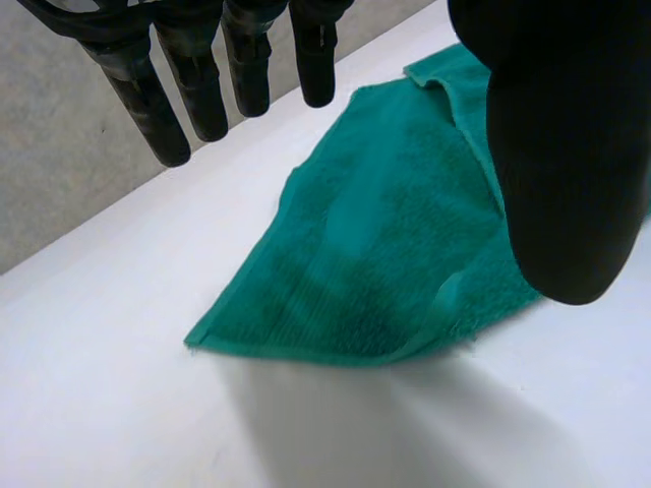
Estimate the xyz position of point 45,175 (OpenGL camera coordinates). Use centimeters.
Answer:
(-41.6, 10.7, -58.5)

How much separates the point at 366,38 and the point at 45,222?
0.651 meters

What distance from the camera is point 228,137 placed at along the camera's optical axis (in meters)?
0.665

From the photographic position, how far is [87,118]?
589 millimetres

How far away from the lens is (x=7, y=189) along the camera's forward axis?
0.568 m

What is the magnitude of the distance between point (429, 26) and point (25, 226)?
2.368 feet

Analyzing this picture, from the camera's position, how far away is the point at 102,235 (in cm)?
55.7

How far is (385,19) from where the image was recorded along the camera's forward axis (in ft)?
2.566

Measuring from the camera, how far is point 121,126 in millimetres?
615

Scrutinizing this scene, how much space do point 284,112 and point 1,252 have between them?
47.9cm

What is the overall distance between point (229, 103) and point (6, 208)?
371 mm

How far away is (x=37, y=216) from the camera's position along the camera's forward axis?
596 millimetres

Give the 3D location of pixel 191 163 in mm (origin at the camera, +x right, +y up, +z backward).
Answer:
(-215, 134, -635)

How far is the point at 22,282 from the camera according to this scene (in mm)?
529

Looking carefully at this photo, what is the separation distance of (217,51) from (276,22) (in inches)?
4.60

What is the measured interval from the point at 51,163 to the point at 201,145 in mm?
220

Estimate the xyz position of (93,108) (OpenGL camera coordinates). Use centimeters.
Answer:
(-34.7, 20.7, -58.8)

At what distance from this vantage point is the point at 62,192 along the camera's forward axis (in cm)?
60.3
